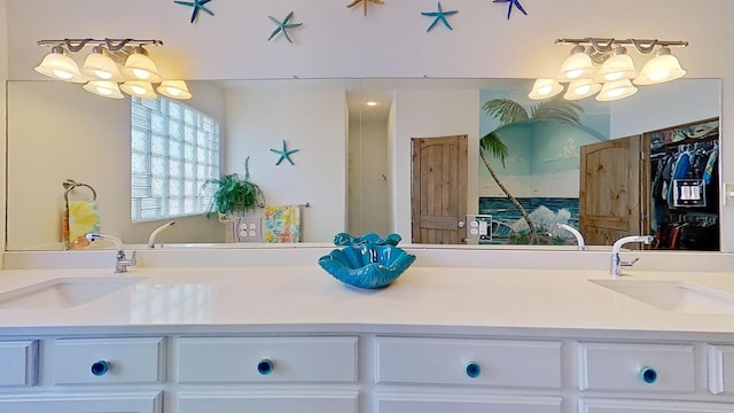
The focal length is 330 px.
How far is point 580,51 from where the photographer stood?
154 centimetres

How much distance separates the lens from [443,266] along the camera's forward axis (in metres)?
1.63

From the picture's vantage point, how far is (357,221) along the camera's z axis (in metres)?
1.77

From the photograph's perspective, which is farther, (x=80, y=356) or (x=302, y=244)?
(x=302, y=244)

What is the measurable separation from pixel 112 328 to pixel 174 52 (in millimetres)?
1323

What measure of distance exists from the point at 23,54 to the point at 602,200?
2891mm

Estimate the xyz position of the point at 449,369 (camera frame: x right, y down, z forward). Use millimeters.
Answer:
(226, 451, 924)

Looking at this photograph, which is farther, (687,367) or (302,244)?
(302,244)

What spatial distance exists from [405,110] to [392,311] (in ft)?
3.62

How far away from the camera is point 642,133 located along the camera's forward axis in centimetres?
162

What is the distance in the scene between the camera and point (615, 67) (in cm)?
149

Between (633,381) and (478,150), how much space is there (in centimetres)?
114

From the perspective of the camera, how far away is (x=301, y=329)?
0.93 meters

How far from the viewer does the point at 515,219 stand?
5.58 ft

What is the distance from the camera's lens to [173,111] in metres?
1.69

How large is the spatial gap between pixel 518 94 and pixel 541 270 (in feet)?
2.84

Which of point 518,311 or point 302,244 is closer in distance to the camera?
point 518,311

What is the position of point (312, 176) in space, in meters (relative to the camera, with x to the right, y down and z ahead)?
(-0.29, -0.16, 1.78)

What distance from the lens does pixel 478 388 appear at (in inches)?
36.3

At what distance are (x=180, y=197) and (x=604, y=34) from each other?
221 cm

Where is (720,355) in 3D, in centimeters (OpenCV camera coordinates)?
(93, 39, 88)
